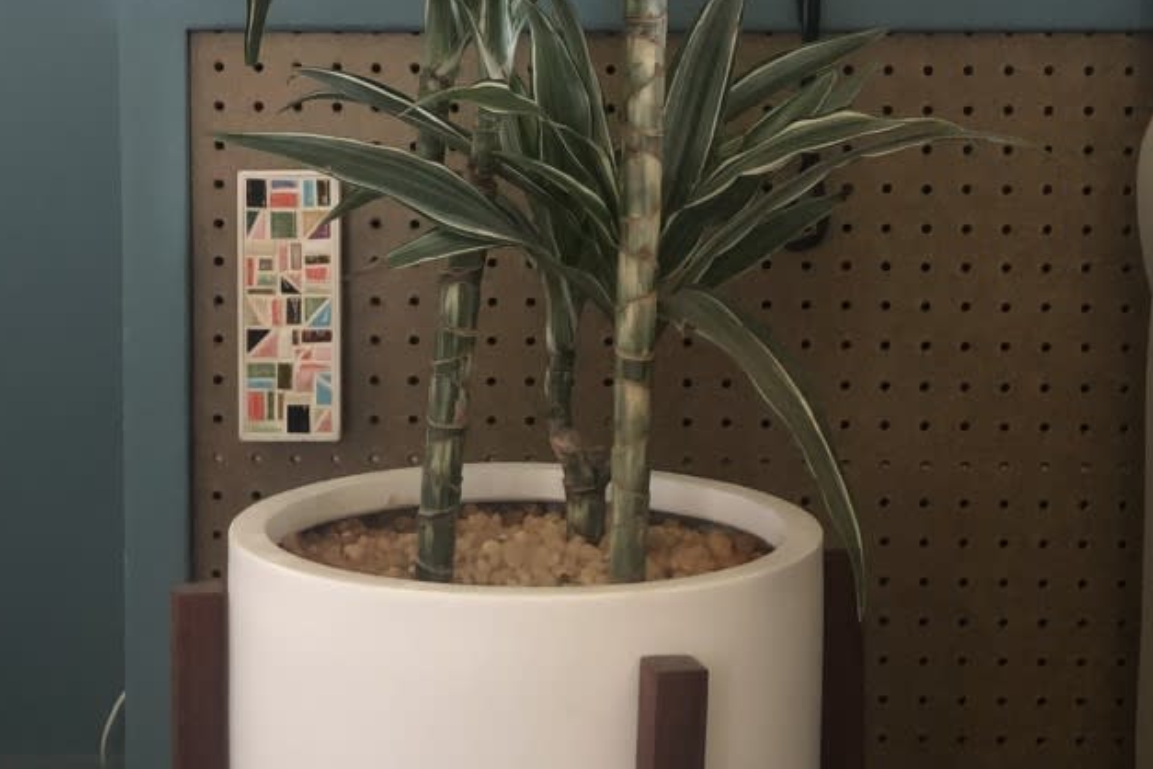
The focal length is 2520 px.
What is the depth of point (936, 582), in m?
1.591
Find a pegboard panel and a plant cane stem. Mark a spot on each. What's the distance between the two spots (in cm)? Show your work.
Pegboard panel: pixel (911, 401), depth ~ 158.8 cm
Plant cane stem: pixel (639, 229), depth ~ 119.5 cm
Difference across the image ~ 22.4 cm
Depth difference = 158.8 - 119.5 = 39.3 cm
Straight-line distance = sqrt(difference across the image**2 + depth difference**2) = sqrt(22.4**2 + 39.3**2) = 45.2 cm
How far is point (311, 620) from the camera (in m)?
1.135
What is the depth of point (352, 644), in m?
1.122
